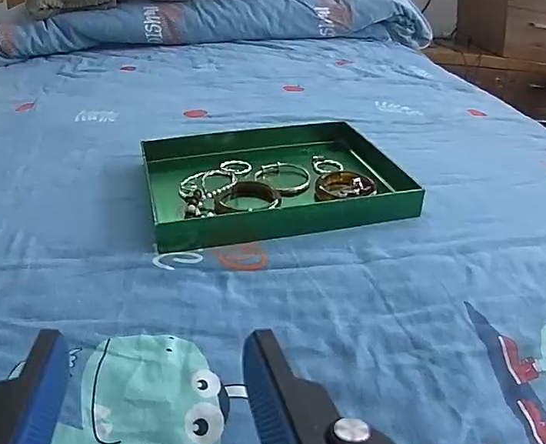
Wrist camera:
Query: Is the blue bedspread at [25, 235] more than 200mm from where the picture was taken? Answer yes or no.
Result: yes
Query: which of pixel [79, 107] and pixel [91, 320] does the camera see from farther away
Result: pixel [79, 107]
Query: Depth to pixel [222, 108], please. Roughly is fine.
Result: approx. 821mm
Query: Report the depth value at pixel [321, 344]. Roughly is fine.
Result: approx. 367mm
